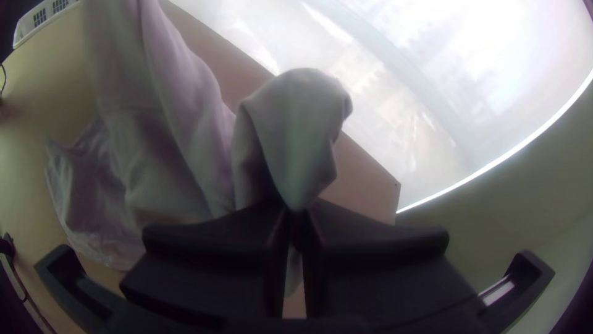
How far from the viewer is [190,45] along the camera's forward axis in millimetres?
436

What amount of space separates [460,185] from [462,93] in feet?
1.250

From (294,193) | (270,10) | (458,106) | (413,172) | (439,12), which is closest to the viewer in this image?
(294,193)

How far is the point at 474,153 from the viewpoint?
54.8 centimetres

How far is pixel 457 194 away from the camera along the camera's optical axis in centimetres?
64.2

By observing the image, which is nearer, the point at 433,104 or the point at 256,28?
the point at 433,104

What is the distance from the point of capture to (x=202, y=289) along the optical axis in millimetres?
31

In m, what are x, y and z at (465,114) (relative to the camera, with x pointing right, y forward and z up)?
(0.530, 0.510, 0.086)

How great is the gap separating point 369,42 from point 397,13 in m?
0.129

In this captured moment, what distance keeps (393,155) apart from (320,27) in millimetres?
520

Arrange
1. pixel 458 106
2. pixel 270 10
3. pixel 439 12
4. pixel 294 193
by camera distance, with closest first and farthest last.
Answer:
1. pixel 294 193
2. pixel 439 12
3. pixel 458 106
4. pixel 270 10

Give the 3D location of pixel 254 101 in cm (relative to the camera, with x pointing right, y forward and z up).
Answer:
(-1.9, 9.0, 1.8)

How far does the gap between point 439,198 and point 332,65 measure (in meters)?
0.688

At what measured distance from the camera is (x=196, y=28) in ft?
1.560

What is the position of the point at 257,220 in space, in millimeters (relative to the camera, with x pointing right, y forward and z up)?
(-12, 62, -24)

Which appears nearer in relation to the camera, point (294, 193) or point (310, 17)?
point (294, 193)

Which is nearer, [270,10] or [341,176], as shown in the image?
[341,176]

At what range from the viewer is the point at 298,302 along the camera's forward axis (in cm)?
25.9

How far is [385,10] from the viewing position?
0.475 m

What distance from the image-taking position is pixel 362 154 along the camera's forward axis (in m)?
0.522

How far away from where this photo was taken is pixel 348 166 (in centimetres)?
47.6

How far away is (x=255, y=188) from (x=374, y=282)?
0.069m

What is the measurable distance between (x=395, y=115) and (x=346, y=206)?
394 mm
